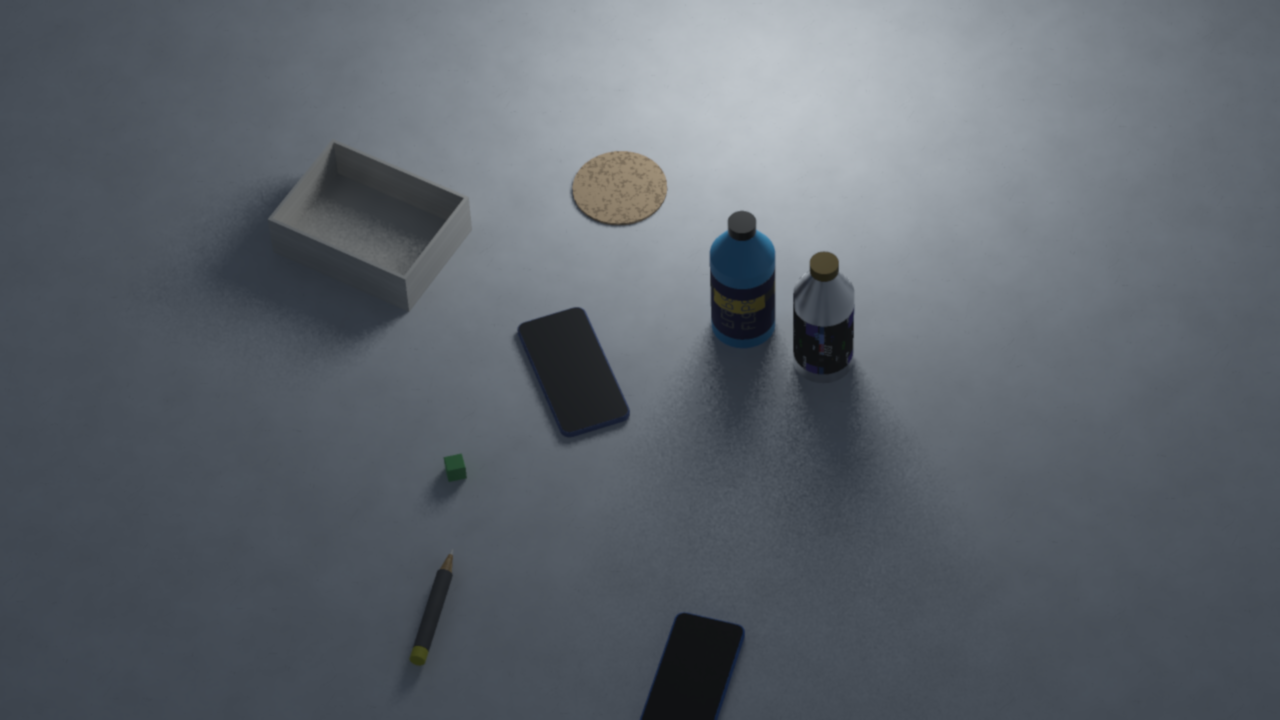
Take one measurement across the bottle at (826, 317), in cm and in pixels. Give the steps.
Physical span ≈ 6.2 cm
Opposite edges: (793, 317), (853, 317)
Span in pixels = 853 − 793 = 60 px
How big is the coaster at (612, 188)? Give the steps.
Physical span ≈ 10.1 cm
Opposite edges: (573, 188), (666, 188)
Span in pixels = 666 − 573 = 93 px
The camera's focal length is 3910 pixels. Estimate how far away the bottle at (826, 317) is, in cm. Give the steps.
Distance = focal length × physical span / span in pixels = 3910 × 6.2 / 60 = 404.0 cm
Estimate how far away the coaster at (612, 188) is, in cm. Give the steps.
Distance = focal length × physical span / span in pixels = 3910 × 10.1 / 93 = 424.6 cm
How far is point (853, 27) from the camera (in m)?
4.404
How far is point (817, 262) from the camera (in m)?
3.990
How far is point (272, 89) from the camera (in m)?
4.374
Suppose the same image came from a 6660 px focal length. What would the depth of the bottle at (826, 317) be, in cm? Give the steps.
Distance = focal length × physical span / span in pixels = 6660 × 6.2 / 60 = 688.2 cm
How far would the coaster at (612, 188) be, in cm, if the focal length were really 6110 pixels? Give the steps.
Distance = focal length × physical span / span in pixels = 6110 × 10.1 / 93 = 663.6 cm
